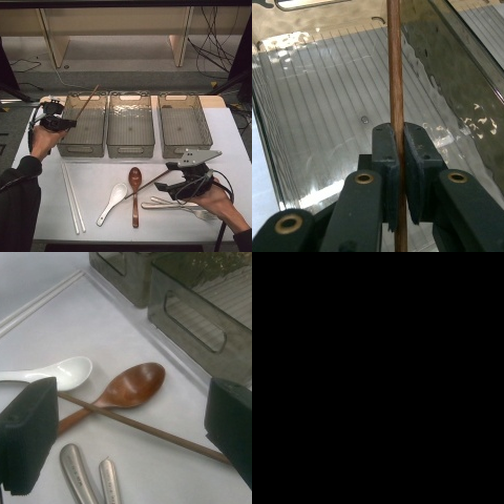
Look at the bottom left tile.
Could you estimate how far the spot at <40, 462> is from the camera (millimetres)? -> About 75 millimetres from the camera.
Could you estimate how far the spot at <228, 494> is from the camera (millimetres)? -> About 192 millimetres from the camera.
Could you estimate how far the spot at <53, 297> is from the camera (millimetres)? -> About 344 millimetres from the camera.
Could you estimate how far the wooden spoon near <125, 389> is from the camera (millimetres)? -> About 229 millimetres from the camera.
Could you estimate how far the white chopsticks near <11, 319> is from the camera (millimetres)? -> About 315 millimetres from the camera.
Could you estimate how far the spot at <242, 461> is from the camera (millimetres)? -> About 80 millimetres from the camera.
